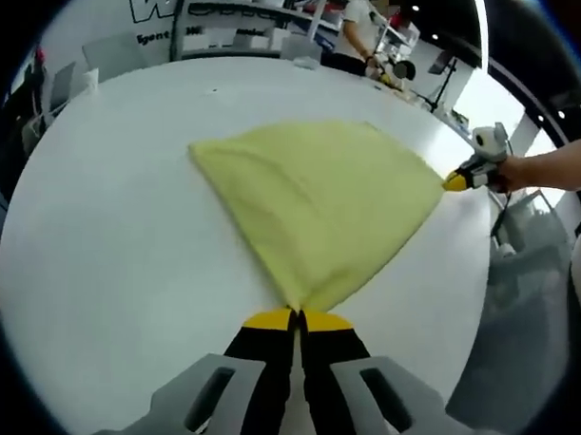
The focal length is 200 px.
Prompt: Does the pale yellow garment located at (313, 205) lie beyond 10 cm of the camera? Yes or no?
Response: Yes

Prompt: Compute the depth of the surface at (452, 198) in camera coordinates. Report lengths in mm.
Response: 290 mm

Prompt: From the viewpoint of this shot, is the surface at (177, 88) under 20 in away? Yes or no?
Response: Yes

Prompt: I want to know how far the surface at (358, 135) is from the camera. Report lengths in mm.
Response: 321 mm

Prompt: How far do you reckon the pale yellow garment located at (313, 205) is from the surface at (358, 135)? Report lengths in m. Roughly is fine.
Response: 0.22 m

